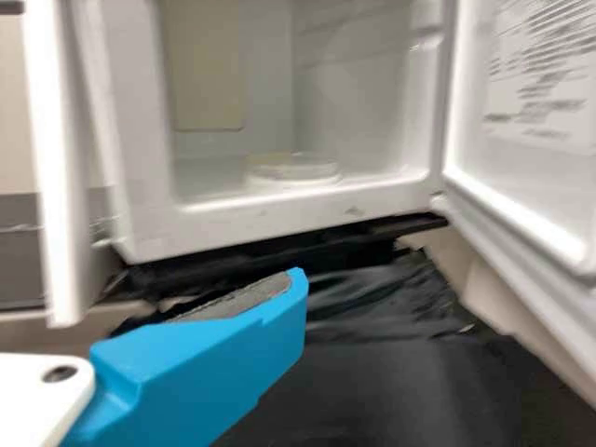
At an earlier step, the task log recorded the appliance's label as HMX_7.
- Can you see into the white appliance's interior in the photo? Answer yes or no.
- Yes
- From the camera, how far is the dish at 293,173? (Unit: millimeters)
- 411 millimeters.
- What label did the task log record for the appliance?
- The task log recorded the label HMX_7.
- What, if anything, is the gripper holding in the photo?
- Nothing visible
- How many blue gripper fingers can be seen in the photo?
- There is one blue gripper finger in view.
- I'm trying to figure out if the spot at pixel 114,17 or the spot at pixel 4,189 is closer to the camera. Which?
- The spot at pixel 114,17.
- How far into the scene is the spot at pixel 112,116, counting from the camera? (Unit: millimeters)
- 264 millimeters.
